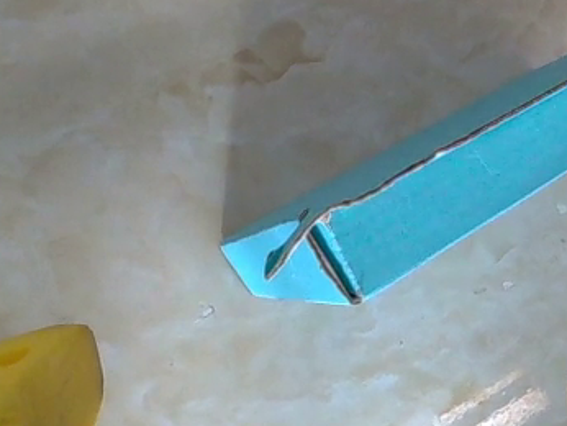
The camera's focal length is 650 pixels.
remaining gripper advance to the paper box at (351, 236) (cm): 7.1
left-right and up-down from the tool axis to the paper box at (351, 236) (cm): 0.4 right / 2.9 down
